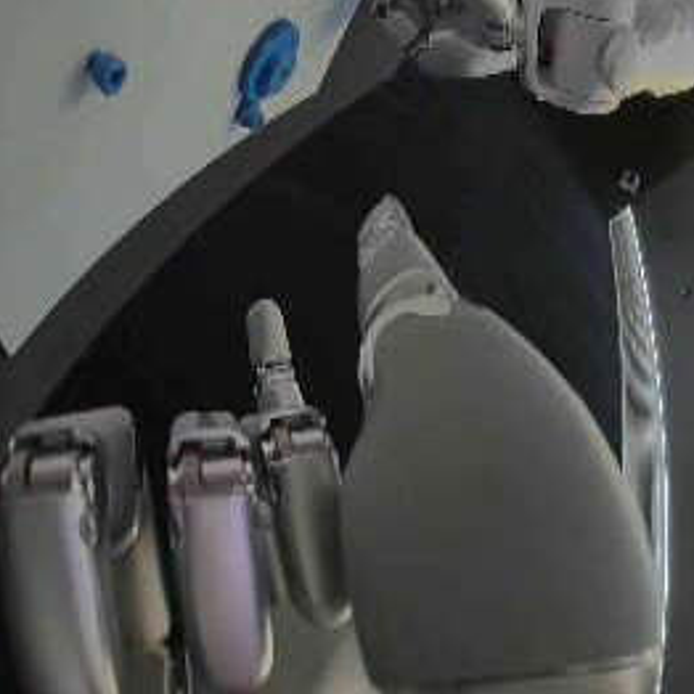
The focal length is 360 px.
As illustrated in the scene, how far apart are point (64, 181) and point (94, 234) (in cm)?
5.9

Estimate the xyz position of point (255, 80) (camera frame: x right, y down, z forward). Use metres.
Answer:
(-0.072, -0.167, 0.247)

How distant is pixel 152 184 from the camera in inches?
9.07

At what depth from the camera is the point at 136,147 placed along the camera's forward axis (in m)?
0.188

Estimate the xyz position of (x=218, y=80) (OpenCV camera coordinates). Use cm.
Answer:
(-9.2, -15.2, 22.1)

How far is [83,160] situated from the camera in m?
0.150

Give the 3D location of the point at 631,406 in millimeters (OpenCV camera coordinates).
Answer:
(1933, 299, 1931)

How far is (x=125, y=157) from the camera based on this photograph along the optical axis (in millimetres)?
185

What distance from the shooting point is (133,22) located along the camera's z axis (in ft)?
0.398

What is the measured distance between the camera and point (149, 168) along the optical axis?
0.215 metres

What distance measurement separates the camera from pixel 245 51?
0.223 m

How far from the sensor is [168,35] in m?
0.149

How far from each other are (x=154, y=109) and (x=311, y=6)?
15.6cm

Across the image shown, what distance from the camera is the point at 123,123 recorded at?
16.4cm
